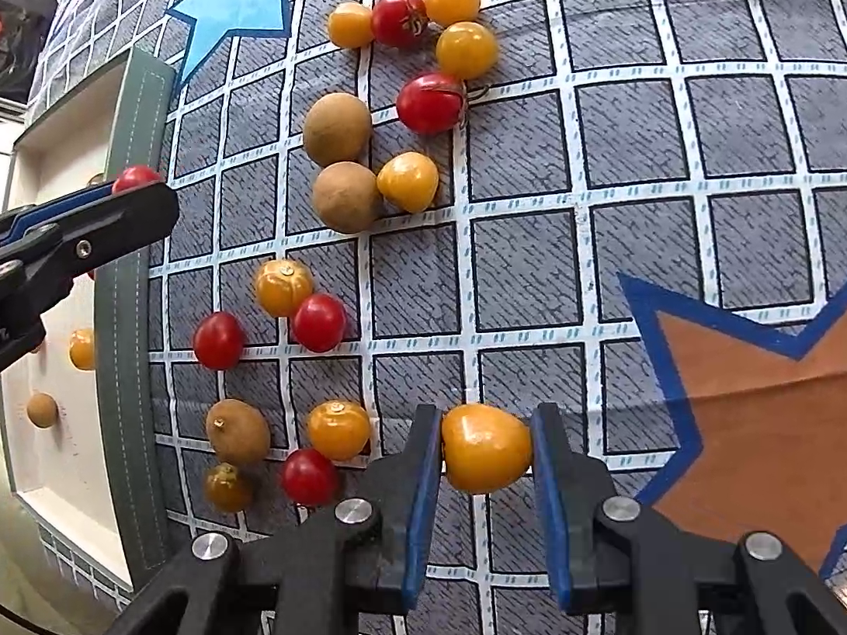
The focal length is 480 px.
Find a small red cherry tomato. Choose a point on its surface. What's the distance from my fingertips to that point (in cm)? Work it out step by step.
Where the fingertips would meet: pixel (488, 431), depth ≈ 12.9 cm
Small red cherry tomato: pixel (321, 321), depth ≈ 15.4 cm
Forward = object depth - fingertip depth = 15.4 - 12.9 = 2.5 cm
Right of the fingertips ≈ -5.6 cm
Down from the fingertips ≈ -2.9 cm
Distance = √(forward² + right² + down²) = √(2.5² + (-5.6)² + (-2.9)²) = 6.8 cm
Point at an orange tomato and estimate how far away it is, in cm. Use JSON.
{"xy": [488, 451], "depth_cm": 10.6}
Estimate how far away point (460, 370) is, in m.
0.155
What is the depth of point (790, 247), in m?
0.129
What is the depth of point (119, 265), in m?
0.179
